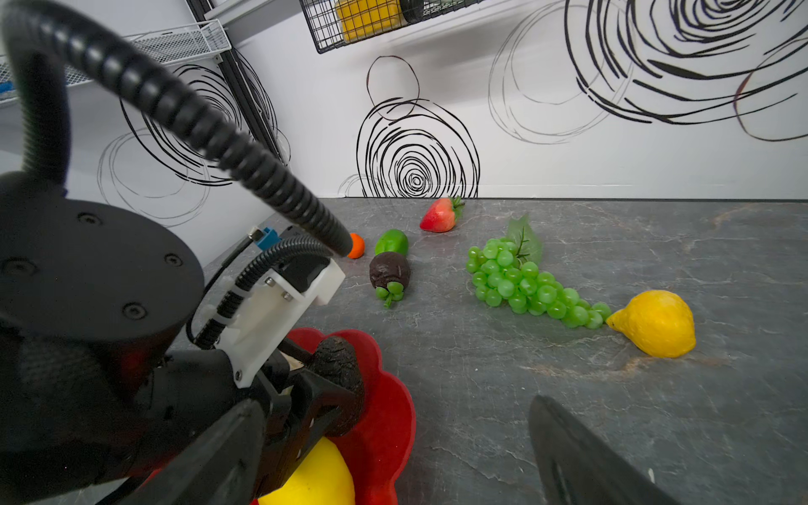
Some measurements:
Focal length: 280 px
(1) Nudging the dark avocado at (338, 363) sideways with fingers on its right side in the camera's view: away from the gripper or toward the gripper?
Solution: Away from the gripper.
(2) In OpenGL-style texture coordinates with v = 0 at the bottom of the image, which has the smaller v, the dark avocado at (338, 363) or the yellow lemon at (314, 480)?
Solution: The yellow lemon.
